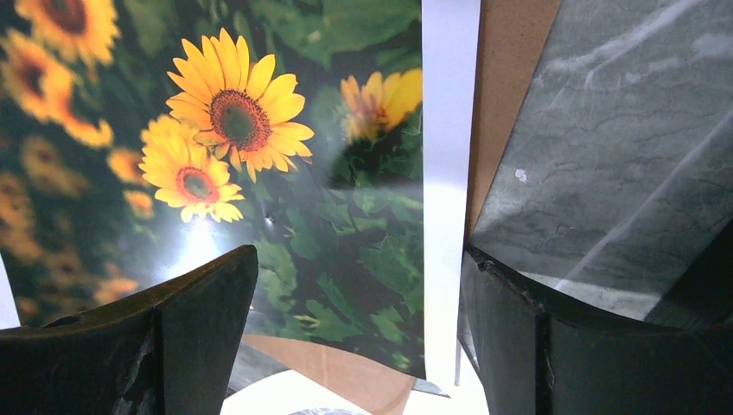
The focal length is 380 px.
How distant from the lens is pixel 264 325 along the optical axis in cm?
22.7

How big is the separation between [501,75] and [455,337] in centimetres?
12.4

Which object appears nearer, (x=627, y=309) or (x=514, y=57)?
(x=514, y=57)

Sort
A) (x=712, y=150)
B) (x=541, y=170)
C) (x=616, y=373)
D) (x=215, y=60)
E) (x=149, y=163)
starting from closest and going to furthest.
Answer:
(x=616, y=373)
(x=712, y=150)
(x=541, y=170)
(x=215, y=60)
(x=149, y=163)

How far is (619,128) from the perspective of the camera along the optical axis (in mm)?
99

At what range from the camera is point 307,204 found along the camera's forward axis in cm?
16.2

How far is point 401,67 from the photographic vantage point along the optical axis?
0.113m

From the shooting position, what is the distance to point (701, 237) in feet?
0.348

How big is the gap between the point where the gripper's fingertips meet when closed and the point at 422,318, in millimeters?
54

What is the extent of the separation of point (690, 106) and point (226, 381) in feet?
0.490

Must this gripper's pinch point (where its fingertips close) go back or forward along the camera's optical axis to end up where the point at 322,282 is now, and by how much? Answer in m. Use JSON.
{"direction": "forward", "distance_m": 0.040}

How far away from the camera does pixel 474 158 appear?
123 mm

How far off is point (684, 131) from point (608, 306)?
0.069 meters

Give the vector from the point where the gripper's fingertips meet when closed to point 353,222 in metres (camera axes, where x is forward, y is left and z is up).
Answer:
(0.009, 0.002, 0.012)

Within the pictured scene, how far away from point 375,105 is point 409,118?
0.040 ft

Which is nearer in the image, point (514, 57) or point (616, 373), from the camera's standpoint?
point (616, 373)

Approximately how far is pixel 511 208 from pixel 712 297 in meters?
0.062

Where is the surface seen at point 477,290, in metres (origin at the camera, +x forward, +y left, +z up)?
(0.124, -0.034, -0.028)

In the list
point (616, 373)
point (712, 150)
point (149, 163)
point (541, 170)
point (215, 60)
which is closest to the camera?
point (616, 373)

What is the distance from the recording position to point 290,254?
18.5cm

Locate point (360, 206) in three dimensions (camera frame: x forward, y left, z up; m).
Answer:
(0.152, 0.005, 0.000)

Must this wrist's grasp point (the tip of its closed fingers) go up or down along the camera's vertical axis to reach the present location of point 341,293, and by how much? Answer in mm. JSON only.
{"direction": "down", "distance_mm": 26}

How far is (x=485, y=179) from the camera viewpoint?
12.6 cm

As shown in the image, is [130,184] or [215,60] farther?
[130,184]

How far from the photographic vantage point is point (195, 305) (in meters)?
0.097

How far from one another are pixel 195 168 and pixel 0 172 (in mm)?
124

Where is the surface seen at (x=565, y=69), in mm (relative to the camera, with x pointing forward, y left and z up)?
(97, -50, 36)
